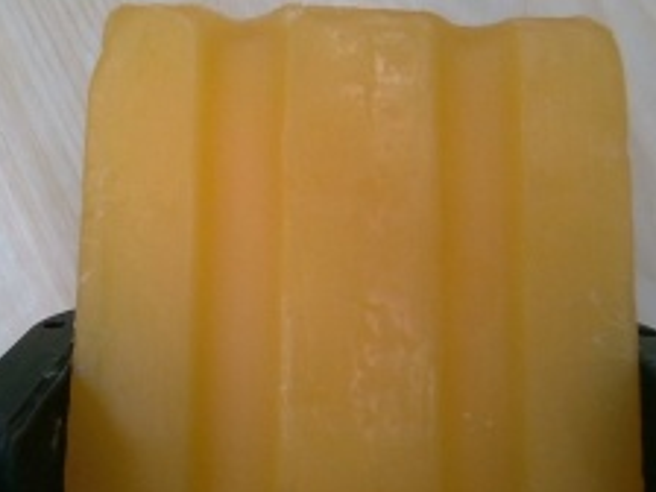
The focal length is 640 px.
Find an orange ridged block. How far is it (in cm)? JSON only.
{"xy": [355, 440], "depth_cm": 7.4}
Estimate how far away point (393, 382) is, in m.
0.075
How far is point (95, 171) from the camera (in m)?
0.079
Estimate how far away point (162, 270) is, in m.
0.077
